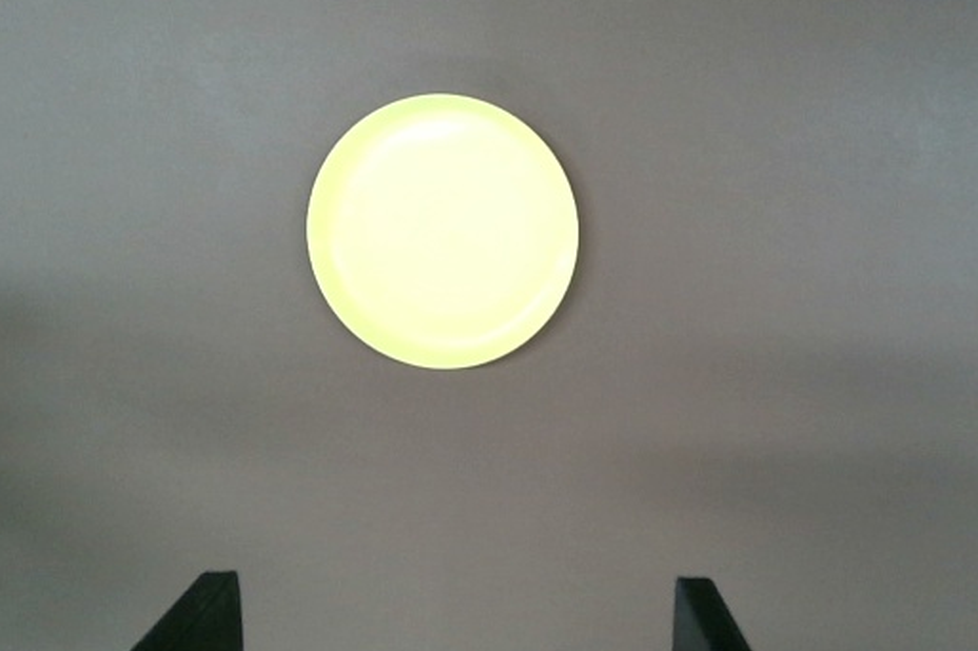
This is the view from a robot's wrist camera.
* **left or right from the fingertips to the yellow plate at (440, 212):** left
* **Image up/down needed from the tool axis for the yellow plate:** up
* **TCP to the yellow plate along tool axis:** 360 millimeters
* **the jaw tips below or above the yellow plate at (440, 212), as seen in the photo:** below
